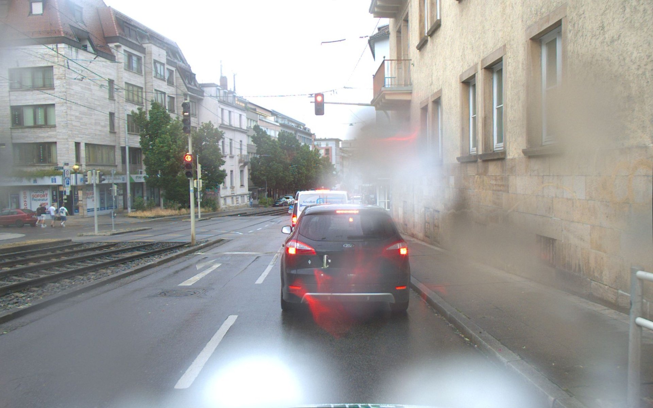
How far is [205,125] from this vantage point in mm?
73775

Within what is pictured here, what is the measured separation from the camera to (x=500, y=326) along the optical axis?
20.4 ft

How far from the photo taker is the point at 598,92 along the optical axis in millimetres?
7090

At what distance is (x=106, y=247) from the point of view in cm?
2218

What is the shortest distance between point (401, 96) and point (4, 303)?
15059 millimetres

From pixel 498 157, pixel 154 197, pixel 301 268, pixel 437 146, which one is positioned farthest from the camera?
pixel 154 197

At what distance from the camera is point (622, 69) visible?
6507mm

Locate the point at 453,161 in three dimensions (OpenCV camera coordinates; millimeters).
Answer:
(3249, -999, 14722)

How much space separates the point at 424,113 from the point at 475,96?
17.8 feet

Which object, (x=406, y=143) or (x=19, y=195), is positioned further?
(x=19, y=195)

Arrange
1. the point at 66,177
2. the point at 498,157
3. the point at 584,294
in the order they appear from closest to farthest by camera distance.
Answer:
1. the point at 584,294
2. the point at 498,157
3. the point at 66,177

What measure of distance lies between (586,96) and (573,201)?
142 centimetres

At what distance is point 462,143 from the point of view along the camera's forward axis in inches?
540

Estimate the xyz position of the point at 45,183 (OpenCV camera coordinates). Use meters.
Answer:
(-24.97, -1.42, 47.84)

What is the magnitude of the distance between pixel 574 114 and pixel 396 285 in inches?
136

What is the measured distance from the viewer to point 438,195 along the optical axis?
54.6ft

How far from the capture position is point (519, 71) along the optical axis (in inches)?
386

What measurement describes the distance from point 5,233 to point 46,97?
16950 mm

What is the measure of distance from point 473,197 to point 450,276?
3.14 meters

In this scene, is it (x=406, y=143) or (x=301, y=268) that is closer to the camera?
(x=301, y=268)

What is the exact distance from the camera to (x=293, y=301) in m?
7.03

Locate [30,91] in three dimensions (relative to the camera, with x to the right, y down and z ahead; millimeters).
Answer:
(-26536, -9116, 48279)

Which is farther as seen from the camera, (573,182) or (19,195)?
(19,195)
